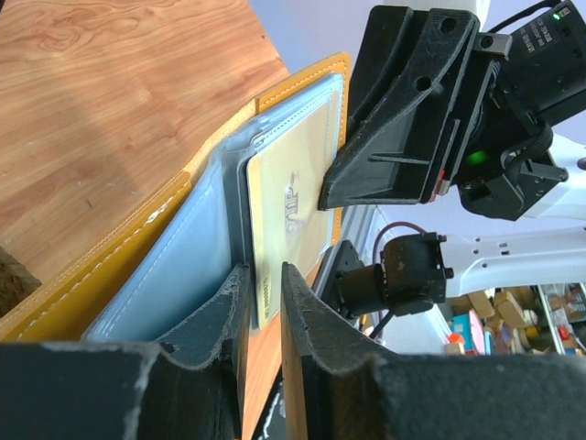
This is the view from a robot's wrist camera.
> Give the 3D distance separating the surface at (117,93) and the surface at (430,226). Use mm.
It's about 646 millimeters.
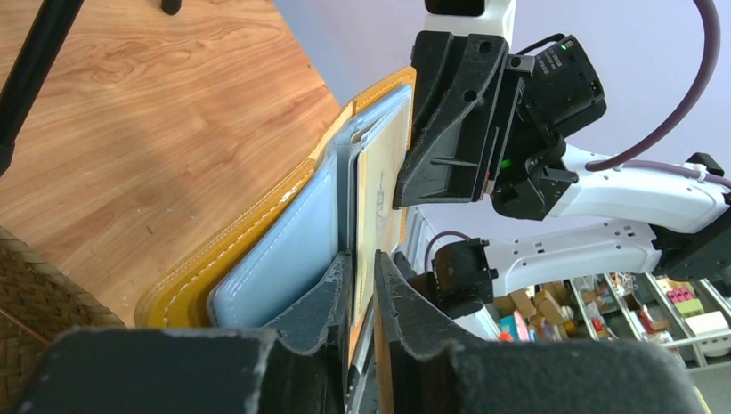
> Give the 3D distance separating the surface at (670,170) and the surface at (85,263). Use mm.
It's about 528 millimeters.
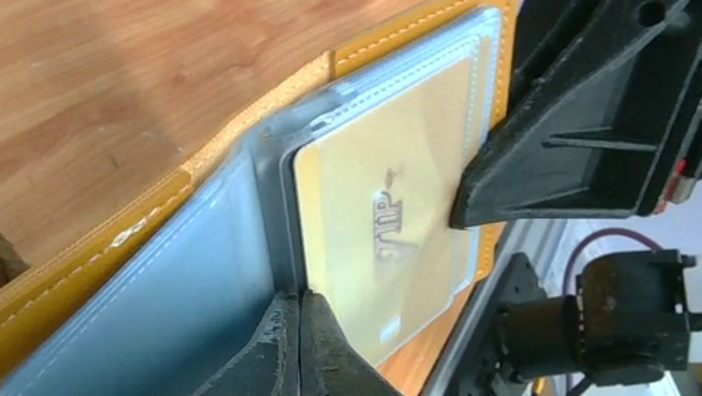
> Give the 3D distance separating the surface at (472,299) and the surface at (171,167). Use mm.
It's about 296 millimeters.
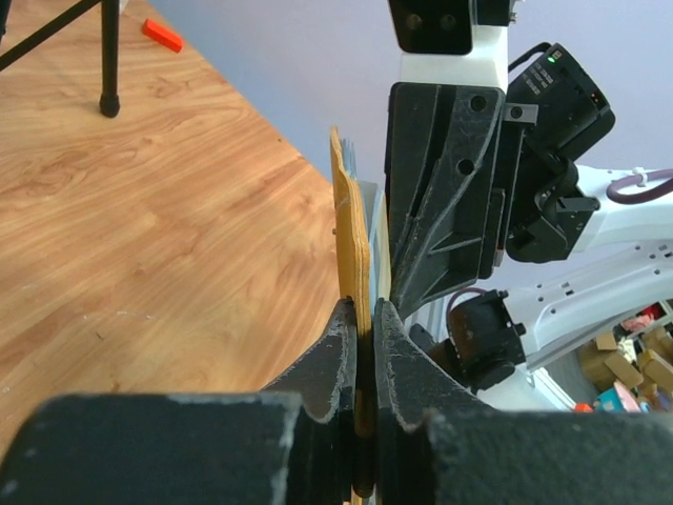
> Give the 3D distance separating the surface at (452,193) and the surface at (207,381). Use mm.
It's about 259 millimeters.
